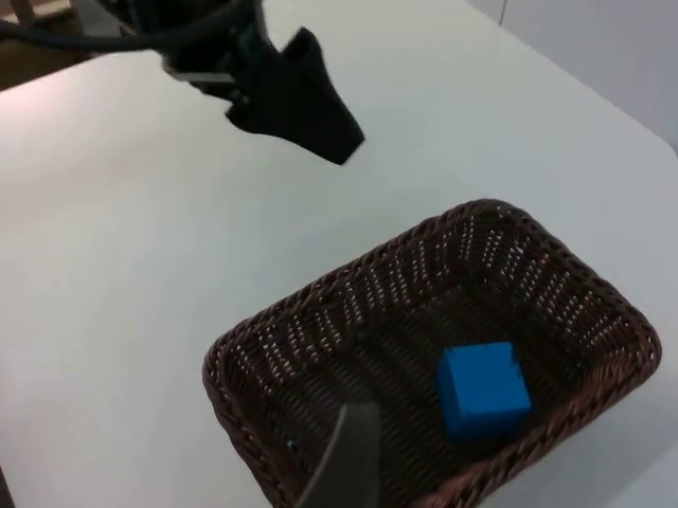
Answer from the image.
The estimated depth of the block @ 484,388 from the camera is 44.3 cm.
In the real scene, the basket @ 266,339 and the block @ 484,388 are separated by 16.0 cm, point to point.
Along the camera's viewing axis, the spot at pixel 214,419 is 49.6 cm out.
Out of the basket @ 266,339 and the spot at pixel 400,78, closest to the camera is the basket @ 266,339.
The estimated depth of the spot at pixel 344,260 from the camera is 59.0 cm.
